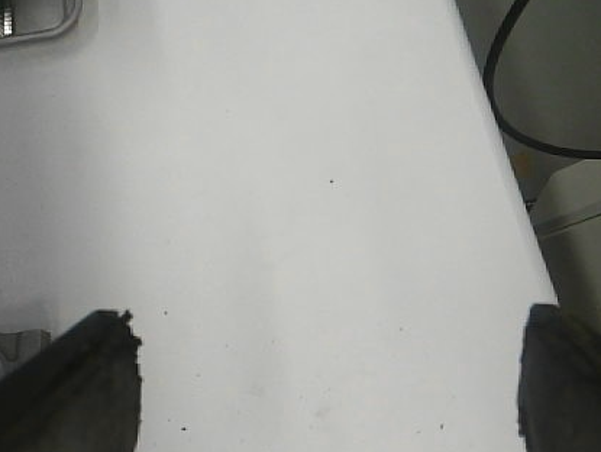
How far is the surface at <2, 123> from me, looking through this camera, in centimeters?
33.0 cm
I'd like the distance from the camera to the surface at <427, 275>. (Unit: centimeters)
30.7 cm
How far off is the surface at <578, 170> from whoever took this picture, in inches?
34.9 in
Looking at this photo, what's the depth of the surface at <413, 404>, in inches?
11.5 in
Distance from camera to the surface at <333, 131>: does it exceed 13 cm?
yes
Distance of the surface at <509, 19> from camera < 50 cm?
yes
